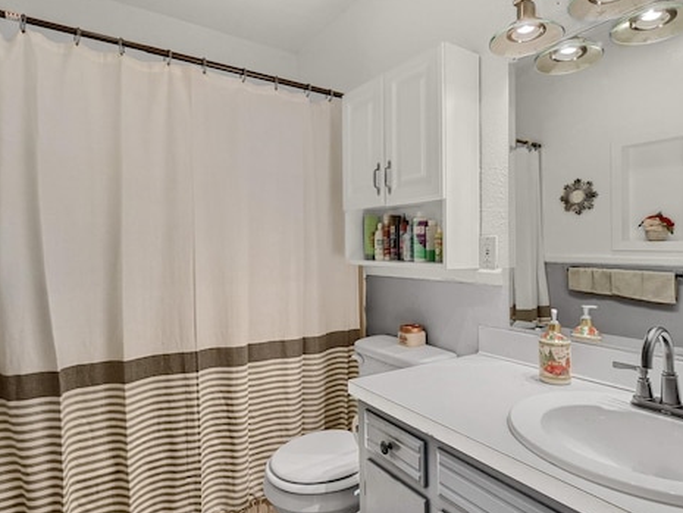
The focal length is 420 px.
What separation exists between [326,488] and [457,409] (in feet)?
2.08

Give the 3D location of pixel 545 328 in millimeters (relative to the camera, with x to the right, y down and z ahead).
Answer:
(679, 239, 1378)

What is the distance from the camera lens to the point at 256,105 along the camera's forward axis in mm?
1950

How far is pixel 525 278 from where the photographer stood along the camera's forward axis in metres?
1.48

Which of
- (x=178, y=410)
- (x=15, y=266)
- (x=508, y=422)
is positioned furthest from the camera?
(x=178, y=410)

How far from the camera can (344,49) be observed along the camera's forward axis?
7.48ft

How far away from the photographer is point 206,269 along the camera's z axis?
5.97 ft

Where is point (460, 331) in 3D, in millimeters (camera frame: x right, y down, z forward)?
(491, 308, 1715)

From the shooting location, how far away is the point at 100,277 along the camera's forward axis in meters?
1.63

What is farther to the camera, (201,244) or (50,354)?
(201,244)

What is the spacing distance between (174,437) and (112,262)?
0.77 metres

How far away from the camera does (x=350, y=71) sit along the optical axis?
225cm

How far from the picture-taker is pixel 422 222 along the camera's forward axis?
1.72 meters

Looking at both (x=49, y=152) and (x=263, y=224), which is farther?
(x=263, y=224)

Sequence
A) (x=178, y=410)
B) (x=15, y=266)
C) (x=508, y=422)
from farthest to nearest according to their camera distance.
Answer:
(x=178, y=410), (x=15, y=266), (x=508, y=422)

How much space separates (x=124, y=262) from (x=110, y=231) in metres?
0.14

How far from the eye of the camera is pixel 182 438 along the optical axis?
178 centimetres

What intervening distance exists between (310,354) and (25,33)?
5.64 ft

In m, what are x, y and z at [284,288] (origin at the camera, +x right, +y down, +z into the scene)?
(-0.28, 0.16, 2.04)

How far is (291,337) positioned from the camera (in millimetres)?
2049

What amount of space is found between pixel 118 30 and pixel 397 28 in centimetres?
140

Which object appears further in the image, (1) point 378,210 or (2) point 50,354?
(1) point 378,210

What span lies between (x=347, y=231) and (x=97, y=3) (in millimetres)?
1659
